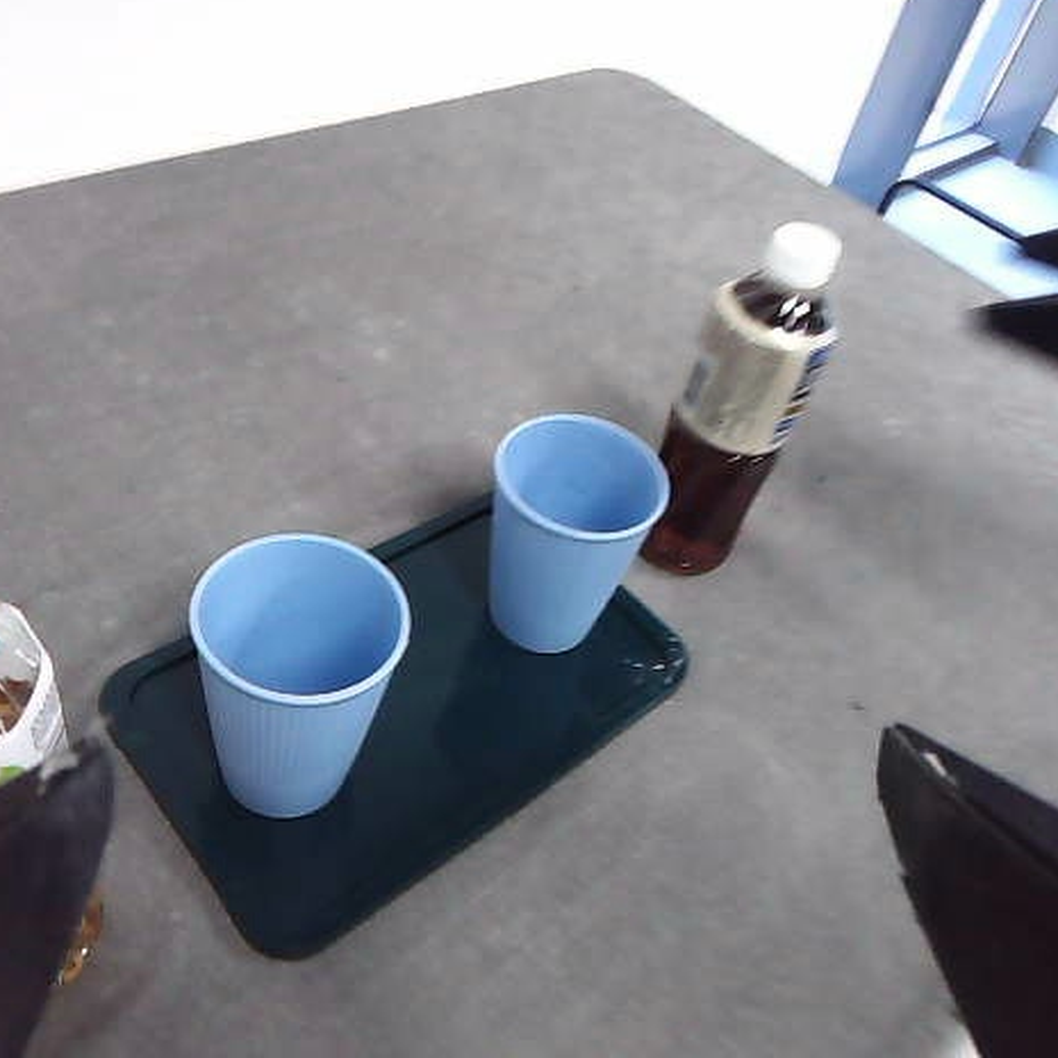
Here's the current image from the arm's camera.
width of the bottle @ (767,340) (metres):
0.06
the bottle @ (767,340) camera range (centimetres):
47
